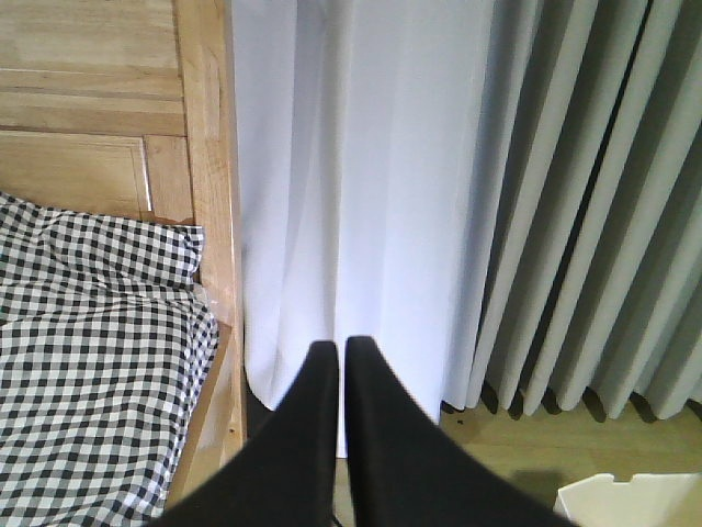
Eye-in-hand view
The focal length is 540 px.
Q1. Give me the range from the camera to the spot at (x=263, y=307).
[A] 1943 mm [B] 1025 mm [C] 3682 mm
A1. B

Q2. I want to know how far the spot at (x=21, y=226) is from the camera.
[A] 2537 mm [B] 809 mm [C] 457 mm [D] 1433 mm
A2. B

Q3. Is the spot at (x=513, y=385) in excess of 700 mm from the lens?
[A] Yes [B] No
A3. A

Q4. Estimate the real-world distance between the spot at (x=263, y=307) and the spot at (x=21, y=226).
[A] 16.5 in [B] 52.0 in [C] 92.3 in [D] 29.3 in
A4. A

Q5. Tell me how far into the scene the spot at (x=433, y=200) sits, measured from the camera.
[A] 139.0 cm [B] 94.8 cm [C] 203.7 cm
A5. B

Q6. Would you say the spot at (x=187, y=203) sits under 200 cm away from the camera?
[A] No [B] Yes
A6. B

